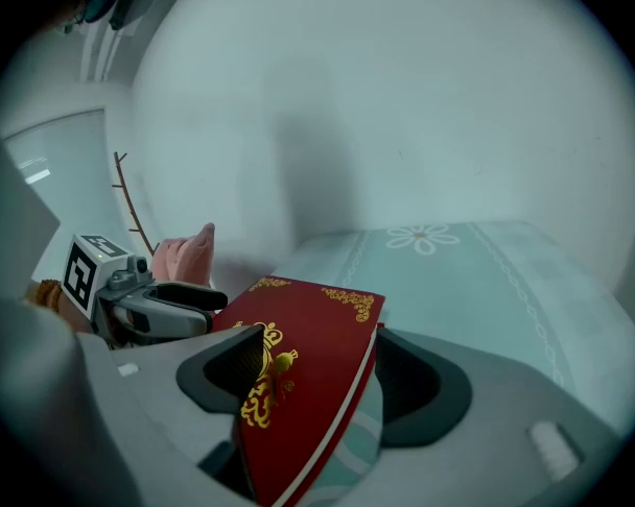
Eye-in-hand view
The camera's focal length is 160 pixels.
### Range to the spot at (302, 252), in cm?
Maybe 43.9 centimeters.

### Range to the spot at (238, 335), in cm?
Maybe 6.9 centimeters.

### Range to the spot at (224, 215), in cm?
Maybe 64.1 centimeters.

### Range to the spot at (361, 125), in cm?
Maybe 31.4 centimeters.

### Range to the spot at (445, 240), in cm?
Maybe 27.6 centimeters.

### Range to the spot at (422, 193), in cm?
Maybe 32.9 centimeters.

